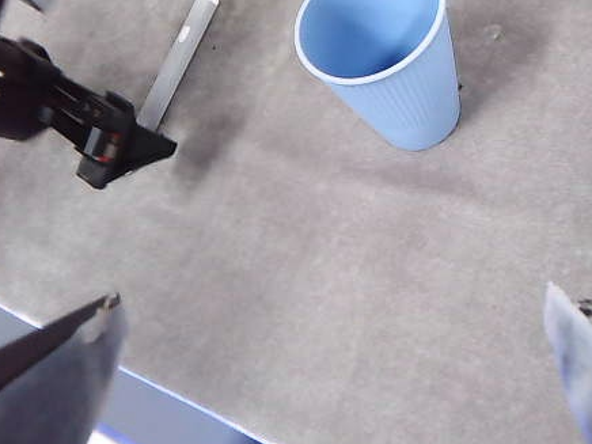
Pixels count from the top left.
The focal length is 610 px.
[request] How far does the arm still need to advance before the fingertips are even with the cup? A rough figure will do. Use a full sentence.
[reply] The axial distance from the jaws to the cup is 29 cm.
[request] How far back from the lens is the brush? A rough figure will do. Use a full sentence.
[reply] The brush has a depth from the camera of 51 cm.
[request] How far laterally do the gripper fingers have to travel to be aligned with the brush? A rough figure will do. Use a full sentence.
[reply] The horizontal offset in the image from the tool tip to the brush is 13 cm to the left.
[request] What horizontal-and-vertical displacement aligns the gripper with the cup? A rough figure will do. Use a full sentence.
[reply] Lining up the fingers on the cup means moving them 3 cm to the right and 1 cm up.
